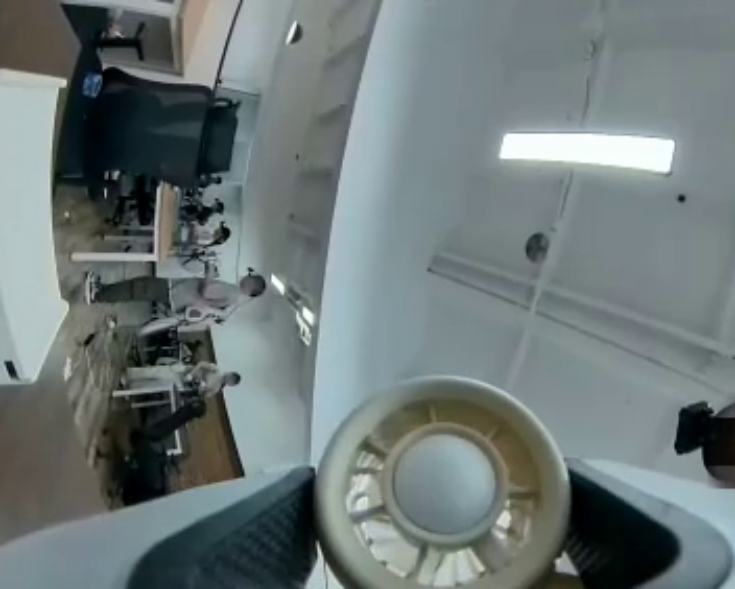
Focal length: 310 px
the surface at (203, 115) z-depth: 4.8 feet
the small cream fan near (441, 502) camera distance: 0.3 feet
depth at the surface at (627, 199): 6.4 feet
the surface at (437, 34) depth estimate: 9.0 feet
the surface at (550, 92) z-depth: 8.4 feet
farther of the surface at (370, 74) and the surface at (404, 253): The surface at (404, 253)
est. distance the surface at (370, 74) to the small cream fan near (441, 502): 10.8 feet
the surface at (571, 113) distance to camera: 7.8 feet
